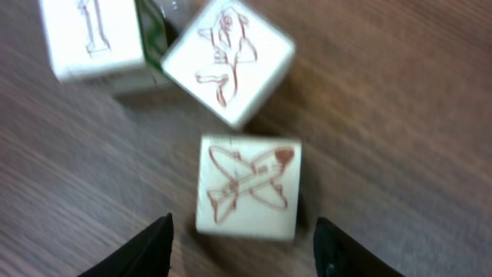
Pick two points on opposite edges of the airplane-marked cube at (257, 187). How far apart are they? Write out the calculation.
Actual size: about 3.2 cm
Opposite edges: (198, 183), (299, 191)
Apparent size = sqrt((299 - 198)^2 + (191 - 183)^2) = 101 px
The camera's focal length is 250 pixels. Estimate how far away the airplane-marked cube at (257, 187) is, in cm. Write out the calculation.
Distance from the camera = focal length * actual size / apparent size = 250 * 3.2 / 101 = 7.9 cm
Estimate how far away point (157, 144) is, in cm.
10.7
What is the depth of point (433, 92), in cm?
10.1
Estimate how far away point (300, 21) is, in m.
0.103
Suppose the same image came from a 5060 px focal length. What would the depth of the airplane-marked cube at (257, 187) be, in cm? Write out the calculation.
Distance from the camera = focal length * actual size / apparent size = 5060 * 3.2 / 101 = 160.3 cm
